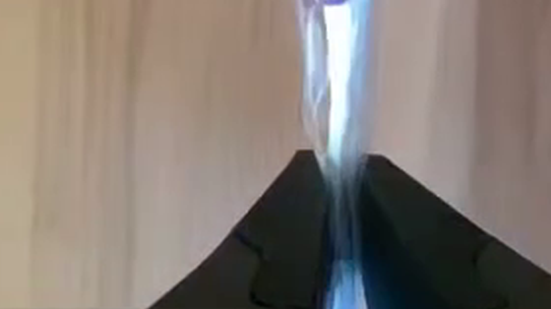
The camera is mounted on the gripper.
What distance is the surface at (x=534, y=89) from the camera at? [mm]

144 mm

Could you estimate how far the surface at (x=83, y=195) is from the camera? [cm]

14.4 cm

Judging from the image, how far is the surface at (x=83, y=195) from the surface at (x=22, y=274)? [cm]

2.4 cm

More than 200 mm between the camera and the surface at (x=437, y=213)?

No

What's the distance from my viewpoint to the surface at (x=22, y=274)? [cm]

14.9 cm

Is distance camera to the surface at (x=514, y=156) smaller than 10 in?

Yes

